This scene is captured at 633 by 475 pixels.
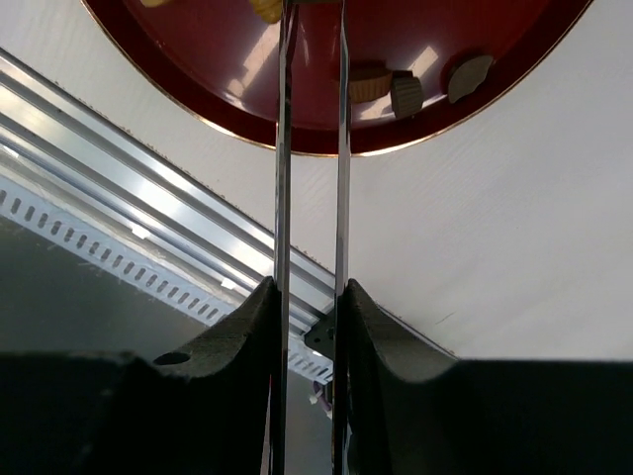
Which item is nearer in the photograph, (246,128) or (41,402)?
(41,402)

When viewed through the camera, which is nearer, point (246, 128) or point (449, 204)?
point (246, 128)

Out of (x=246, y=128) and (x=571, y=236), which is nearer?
(x=246, y=128)

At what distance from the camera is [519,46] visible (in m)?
0.23

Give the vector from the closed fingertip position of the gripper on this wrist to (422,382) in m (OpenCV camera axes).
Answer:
(0.015, -0.001, -0.106)

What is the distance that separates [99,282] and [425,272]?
30.1cm

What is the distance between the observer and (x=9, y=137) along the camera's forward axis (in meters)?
0.28

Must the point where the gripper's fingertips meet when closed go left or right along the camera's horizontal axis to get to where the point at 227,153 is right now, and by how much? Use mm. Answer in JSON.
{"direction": "left", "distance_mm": 64}

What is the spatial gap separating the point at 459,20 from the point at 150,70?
189mm

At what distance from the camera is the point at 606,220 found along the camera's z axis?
31.5cm

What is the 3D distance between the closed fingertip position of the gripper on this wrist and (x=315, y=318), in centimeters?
24.3

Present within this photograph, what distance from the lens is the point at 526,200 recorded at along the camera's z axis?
306mm

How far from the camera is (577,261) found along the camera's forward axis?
1.118 feet

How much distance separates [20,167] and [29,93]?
0.06 metres

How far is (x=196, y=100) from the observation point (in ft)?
0.81

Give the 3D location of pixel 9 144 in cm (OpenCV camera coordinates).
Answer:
(-22.8, -6.8, 28.3)

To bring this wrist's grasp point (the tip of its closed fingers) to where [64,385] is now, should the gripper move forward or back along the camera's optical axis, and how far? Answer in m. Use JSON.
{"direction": "back", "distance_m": 0.117}

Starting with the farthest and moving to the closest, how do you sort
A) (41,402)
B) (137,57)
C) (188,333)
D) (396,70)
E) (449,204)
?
1. (188,333)
2. (449,204)
3. (396,70)
4. (137,57)
5. (41,402)

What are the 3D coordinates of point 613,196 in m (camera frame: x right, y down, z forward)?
(0.234, -0.032, 0.303)

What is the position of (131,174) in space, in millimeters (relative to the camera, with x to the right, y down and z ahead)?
(-144, -48, 297)

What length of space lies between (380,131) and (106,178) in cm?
21.1

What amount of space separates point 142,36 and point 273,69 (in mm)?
81

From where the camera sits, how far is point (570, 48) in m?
0.24

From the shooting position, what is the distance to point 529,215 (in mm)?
314

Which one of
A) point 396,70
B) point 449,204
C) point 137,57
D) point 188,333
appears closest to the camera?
point 137,57

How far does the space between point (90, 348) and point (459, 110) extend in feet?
1.38

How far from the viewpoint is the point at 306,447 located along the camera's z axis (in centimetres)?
52.0
